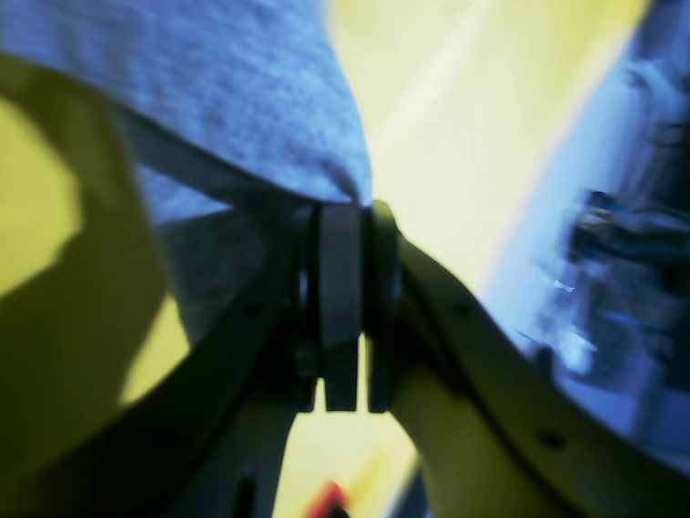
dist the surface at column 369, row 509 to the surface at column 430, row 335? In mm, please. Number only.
365

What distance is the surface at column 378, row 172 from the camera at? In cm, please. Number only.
28.7

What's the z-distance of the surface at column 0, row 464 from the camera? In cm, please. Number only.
15.0

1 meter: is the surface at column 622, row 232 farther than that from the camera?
No

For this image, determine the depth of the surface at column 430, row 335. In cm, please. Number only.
8.1

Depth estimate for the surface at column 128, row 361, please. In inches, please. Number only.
6.7

